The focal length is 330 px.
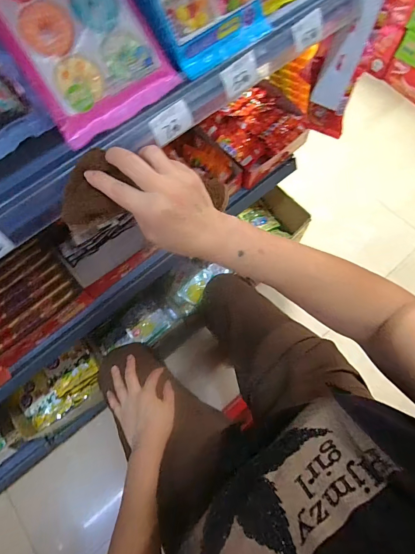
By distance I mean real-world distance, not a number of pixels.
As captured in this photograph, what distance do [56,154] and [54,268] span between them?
1.139 feet

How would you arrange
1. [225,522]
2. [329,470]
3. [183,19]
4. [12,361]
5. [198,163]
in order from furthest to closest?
[198,163] > [12,361] > [183,19] > [225,522] > [329,470]

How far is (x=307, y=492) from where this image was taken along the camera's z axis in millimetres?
261

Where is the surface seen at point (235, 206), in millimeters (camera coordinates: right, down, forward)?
(60, -161, 743)

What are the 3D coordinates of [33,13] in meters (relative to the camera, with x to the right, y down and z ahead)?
(-0.168, -0.254, 0.295)

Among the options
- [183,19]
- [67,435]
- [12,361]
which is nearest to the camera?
[183,19]

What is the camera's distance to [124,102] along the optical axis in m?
0.347

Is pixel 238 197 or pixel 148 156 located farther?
pixel 238 197

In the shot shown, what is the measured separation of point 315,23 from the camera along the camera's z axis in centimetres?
42.7

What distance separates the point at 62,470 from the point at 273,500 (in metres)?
0.989

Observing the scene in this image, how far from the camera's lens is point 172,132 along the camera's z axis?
14.87 inches

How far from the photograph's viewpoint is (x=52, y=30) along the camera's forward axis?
0.304 meters

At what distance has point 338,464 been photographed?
0.862 feet

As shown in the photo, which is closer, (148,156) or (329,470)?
(329,470)

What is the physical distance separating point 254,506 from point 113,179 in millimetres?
309

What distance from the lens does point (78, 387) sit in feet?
2.711

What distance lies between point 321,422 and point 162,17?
16.86 inches

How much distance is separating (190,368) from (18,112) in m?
0.972

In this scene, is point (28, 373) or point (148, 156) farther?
point (28, 373)

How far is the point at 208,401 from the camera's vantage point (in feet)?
3.830

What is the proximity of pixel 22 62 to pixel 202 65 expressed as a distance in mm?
191

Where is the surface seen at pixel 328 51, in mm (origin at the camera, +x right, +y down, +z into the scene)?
(190, -358, 520)

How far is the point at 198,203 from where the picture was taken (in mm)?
321
